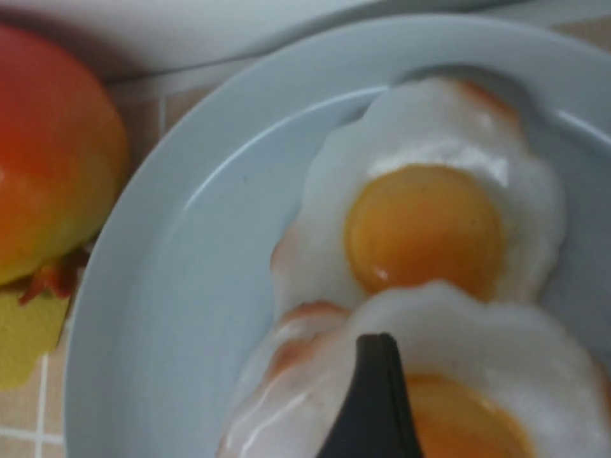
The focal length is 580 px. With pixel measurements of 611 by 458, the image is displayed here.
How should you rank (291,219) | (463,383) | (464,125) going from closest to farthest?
(463,383) < (464,125) < (291,219)

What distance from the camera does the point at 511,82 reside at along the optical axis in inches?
5.65

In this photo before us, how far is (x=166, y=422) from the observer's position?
180mm

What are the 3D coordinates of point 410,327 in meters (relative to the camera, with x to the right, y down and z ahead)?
(0.023, 0.021, 0.125)

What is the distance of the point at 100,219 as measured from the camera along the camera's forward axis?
0.179m

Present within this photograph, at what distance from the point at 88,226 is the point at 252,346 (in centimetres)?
6.2

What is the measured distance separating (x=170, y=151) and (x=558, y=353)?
0.390ft

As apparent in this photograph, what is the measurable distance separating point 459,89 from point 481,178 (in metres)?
0.023

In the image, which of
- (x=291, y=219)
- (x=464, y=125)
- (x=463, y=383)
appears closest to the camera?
(x=463, y=383)

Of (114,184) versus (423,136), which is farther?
(114,184)

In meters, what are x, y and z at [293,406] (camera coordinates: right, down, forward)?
(-0.003, 0.040, 0.128)

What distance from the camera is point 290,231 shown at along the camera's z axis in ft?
0.514

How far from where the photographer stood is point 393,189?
0.471ft

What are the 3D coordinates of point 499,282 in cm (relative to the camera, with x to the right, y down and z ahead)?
(4.5, 1.2, 13.4)

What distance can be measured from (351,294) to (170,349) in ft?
0.227

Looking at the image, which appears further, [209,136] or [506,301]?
[209,136]

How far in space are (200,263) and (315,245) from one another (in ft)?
0.149

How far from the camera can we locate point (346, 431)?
3.40 inches

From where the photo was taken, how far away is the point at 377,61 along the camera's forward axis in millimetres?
150

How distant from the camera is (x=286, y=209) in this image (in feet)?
0.548

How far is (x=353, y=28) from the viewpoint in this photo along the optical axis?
0.147 meters

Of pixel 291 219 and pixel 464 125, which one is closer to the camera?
pixel 464 125

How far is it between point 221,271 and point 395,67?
0.077 m
